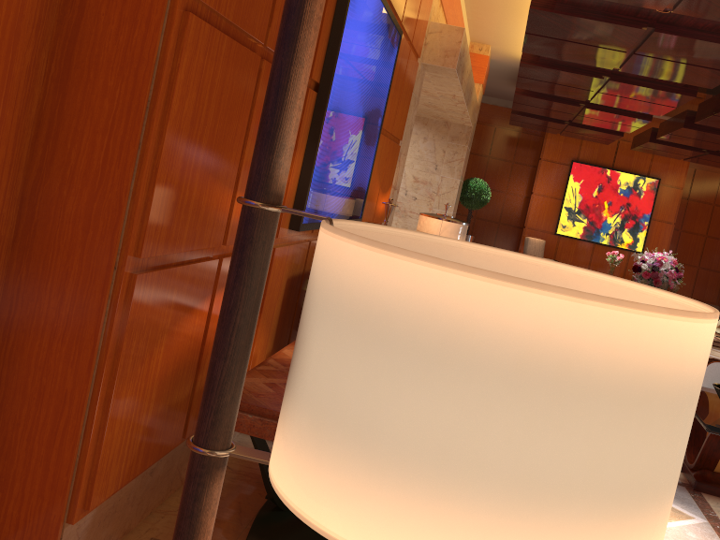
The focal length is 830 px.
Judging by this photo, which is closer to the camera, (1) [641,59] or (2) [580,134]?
(1) [641,59]

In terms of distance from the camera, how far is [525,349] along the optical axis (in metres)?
0.49

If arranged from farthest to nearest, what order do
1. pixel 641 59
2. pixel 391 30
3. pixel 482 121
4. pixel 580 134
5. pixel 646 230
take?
pixel 482 121
pixel 646 230
pixel 580 134
pixel 641 59
pixel 391 30

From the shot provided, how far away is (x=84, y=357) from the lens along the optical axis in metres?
2.49

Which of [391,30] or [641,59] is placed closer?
[391,30]

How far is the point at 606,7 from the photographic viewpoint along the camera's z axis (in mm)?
7109

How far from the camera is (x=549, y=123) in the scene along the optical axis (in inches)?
631

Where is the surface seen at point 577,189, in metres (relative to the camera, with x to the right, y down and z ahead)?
(4.92, -1.82, 18.63)

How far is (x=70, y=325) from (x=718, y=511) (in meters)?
4.04

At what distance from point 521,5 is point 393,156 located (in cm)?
459

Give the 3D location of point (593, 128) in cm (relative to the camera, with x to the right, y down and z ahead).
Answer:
(445, -270, 1566)

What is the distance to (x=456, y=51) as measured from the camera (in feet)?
27.2

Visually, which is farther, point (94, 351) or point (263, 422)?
point (263, 422)

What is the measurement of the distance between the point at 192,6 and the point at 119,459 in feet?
4.79

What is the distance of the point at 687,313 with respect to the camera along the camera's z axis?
0.51m

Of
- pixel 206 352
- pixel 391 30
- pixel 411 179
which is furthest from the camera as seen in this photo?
pixel 411 179

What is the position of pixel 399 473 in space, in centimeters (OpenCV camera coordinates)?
(2, 12, 51)

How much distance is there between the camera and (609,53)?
8523 mm

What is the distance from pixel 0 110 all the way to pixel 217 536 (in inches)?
71.5

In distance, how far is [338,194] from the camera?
5.09 m

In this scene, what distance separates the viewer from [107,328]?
2500mm

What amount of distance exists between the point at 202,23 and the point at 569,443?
2.31 meters

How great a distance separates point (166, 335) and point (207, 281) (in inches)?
14.1
